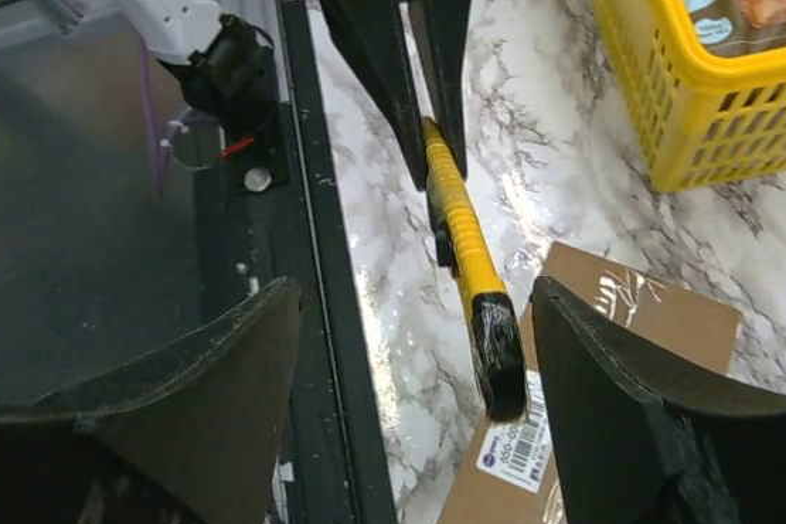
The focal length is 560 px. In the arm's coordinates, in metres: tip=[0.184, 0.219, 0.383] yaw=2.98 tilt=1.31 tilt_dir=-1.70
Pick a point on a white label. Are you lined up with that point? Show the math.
White label: pixel (514, 453)
Going straight down, the gripper lands at: (492, 416)
Offset right in the picture ≈ 0.019 m
Offset up in the picture ≈ -0.033 m
Picture right, in the arm's axes = (cos(yaw), sin(yaw)) = (cos(2.98), sin(2.98)) = (-0.987, 0.161)
Picture up, in the arm's axes = (-sin(yaw), cos(yaw)) = (-0.161, -0.987)
Move = offset right · picture right + offset up · picture up = 0.019 · (-0.987, 0.161) + (-0.033) · (-0.161, -0.987) = (-0.013, 0.036) m
Goal = tip + move = (0.184, 0.219) + (-0.013, 0.036) = (0.171, 0.255) m
Distance to move = √((-0.013)² + 0.036²) = 0.038 m
Lined up (within 0.02 m)? 0.038 ≥ 0.02, so no
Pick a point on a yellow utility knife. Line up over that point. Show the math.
Yellow utility knife: pixel (499, 363)
Going straight down, the gripper lands at: (492, 416)
Offset right in the picture ≈ 0.022 m
Offset up in the picture ≈ -0.024 m (measured parallel to the ground, though from here the point appears above the landing spot)
Picture right, in the arm's axes = (cos(yaw), sin(yaw)) = (cos(2.98), sin(2.98)) = (-0.987, 0.161)
Picture up, in the arm's axes = (-sin(yaw), cos(yaw)) = (-0.161, -0.987)
Move = offset right · picture right + offset up · picture up = 0.022 · (-0.987, 0.161) + (-0.024) · (-0.161, -0.987) = (-0.018, 0.027) m
Goal = tip + move = (0.184, 0.219) + (-0.018, 0.027) = (0.166, 0.246) m
Distance to move = √((-0.018)² + 0.027²) = 0.032 m
Lined up already (within 0.02 m)? 0.032 ≥ 0.02, so no
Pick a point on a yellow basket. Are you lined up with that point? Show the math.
Yellow basket: pixel (715, 121)
Going straight down, the gripper lands at: (492, 416)
Offset right in the picture ≈ 0.176 m
Offset up in the picture ≈ 0.177 m
Picture right, in the arm's axes = (cos(yaw), sin(yaw)) = (cos(2.98), sin(2.98)) = (-0.987, 0.161)
Picture up, in the arm's axes = (-sin(yaw), cos(yaw)) = (-0.161, -0.987)
Move = offset right · picture right + offset up · picture up = 0.176 · (-0.987, 0.161) + 0.177 · (-0.161, -0.987) = (-0.202, -0.146) m
Goal = tip + move = (0.184, 0.219) + (-0.202, -0.146) = (-0.018, 0.073) m
Distance to move = √((-0.202)² + (-0.146)²) = 0.249 m
Lined up (within 0.02 m)? 0.249 ≥ 0.02, so no
